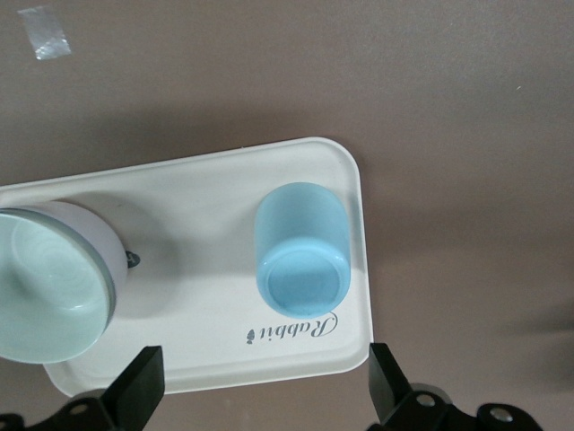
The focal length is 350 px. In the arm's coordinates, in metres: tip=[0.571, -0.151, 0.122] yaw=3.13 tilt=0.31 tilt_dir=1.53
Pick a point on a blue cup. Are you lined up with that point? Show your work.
Blue cup: pixel (300, 259)
Spot straight below the gripper: (272, 298)
Error right in the image ≈ 0.016 m
Error up in the image ≈ 0.024 m
Image right, in the arm's axes = (cos(yaw), sin(yaw)) = (cos(3.13), sin(3.13)) = (-1.000, 0.012)
Image up, in the arm's axes = (-sin(yaw), cos(yaw)) = (-0.012, -1.000)
Move = error right × image right + error up × image up = 0.016 × (-1.000, 0.012) + 0.024 × (-0.012, -1.000) = (-0.016, -0.024) m
Goal = tip + move = (0.571, -0.151) + (-0.016, -0.024) = (0.555, -0.175) m
Distance to move = √((-0.016)² + (-0.024)²) = 0.029 m
Lined up (within 0.02 m)? 0.029 ≥ 0.02, so no
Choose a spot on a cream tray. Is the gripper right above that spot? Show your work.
Cream tray: pixel (205, 183)
Spot straight below the gripper: (272, 298)
Error right in the image ≈ -0.055 m
Error up in the image ≈ 0.042 m
Image right, in the arm's axes = (cos(yaw), sin(yaw)) = (cos(3.13), sin(3.13)) = (-1.000, 0.012)
Image up, in the arm's axes = (-sin(yaw), cos(yaw)) = (-0.012, -1.000)
Move = error right × image right + error up × image up = -0.055 × (-1.000, 0.012) + 0.042 × (-0.012, -1.000) = (0.054, -0.043) m
Goal = tip + move = (0.571, -0.151) + (0.054, -0.043) = (0.625, -0.194) m
Distance to move = √(0.054² + (-0.043)²) = 0.069 m
Lined up (within 0.02 m)? 0.069 ≥ 0.02, so no
